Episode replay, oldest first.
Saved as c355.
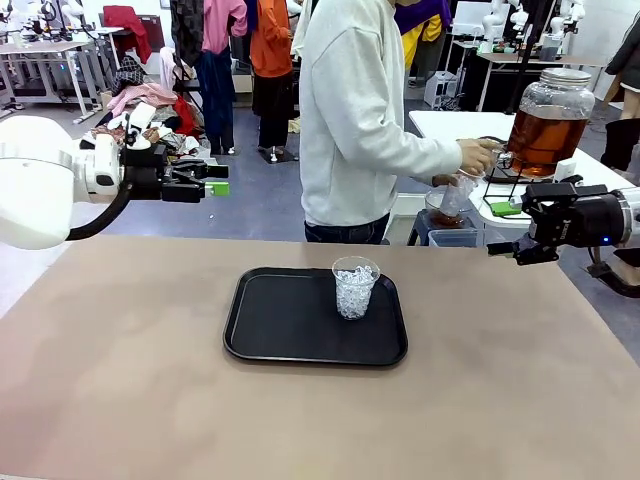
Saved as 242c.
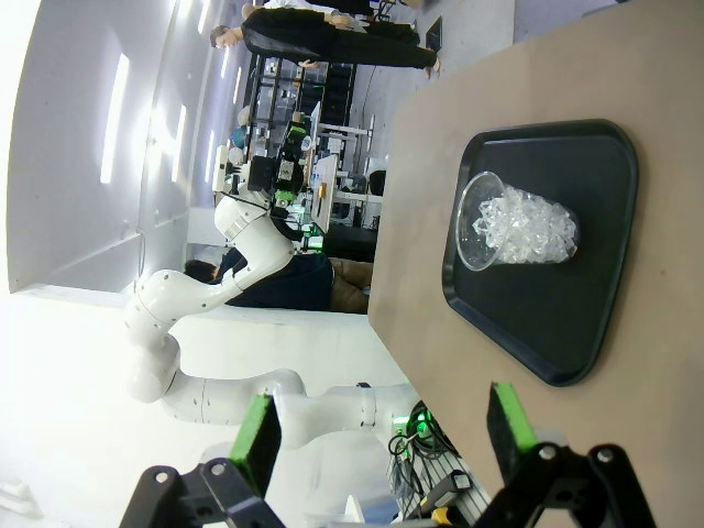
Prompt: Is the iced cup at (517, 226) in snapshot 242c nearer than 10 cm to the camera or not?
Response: No

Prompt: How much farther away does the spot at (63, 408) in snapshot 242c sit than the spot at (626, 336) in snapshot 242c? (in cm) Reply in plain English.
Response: The offset in depth of the spot at (63, 408) in snapshot 242c relative to the spot at (626, 336) in snapshot 242c is 75.5 cm.

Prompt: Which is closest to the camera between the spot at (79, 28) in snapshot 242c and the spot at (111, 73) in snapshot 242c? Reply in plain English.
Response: Of the spot at (111, 73) in snapshot 242c and the spot at (79, 28) in snapshot 242c, the one nearer the lens is the spot at (79, 28) in snapshot 242c.

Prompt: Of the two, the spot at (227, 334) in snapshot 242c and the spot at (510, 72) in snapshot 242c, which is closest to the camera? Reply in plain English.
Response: Checking the spot at (227, 334) in snapshot 242c against the spot at (510, 72) in snapshot 242c, the one with less depth is the spot at (510, 72) in snapshot 242c.

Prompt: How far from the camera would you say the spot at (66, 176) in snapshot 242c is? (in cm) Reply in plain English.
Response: The camera is separated from the spot at (66, 176) in snapshot 242c by 223.5 cm.

